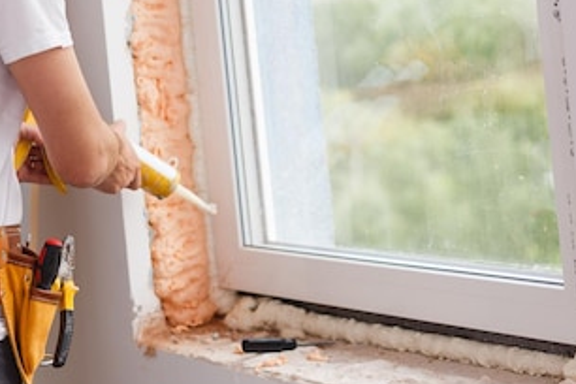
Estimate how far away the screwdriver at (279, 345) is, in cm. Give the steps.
Edge pixels: (240, 346), (329, 342)
Real size parallel to the image plane ≈ 13.4 cm
Size in the image = sqrt((329 - 240)^2 + (346 - 342)^2) = 89 px
Focal length ≈ 1330 px
Distance from the camera = focal length * real size / size in the image = 1330 * 13.4 / 89 = 200.2 cm
